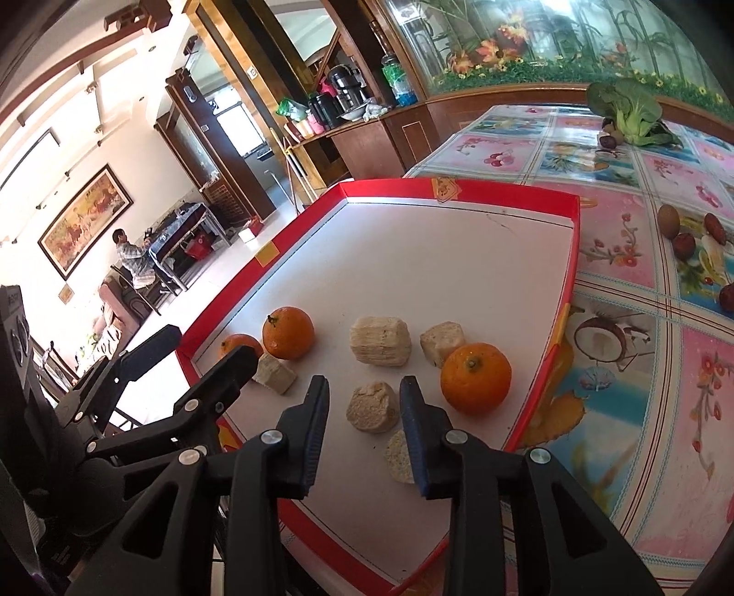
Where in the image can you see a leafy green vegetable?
(629,110)

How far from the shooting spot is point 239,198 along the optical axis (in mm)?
3157

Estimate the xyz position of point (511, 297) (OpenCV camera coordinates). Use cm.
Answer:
(8.6, -0.7, 14.9)

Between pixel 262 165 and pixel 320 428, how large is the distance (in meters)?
4.575

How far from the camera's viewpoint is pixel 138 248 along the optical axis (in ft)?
8.051

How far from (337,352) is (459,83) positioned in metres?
1.369

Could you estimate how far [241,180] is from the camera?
297.0 cm

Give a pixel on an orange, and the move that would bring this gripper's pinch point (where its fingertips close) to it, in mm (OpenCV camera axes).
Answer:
[476, 377], offset (43, -10, -27)

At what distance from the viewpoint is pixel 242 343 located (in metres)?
0.171

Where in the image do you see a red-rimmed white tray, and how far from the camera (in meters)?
(571, 257), 0.126 meters

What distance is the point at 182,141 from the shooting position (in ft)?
10.348

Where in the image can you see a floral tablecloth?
(642, 257)

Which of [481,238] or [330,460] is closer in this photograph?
[330,460]

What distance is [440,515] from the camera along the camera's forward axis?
91mm

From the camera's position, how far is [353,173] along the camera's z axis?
5.131ft

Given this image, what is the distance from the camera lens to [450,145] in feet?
1.145

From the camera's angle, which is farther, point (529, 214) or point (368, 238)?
point (368, 238)

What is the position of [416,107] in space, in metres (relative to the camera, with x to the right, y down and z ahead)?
(0.254, -0.972, 1.086)

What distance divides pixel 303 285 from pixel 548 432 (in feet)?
0.678

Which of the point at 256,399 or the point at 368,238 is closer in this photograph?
the point at 256,399

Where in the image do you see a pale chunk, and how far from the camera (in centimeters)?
(373,407), 12.3 centimeters

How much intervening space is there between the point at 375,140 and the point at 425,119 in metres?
0.277
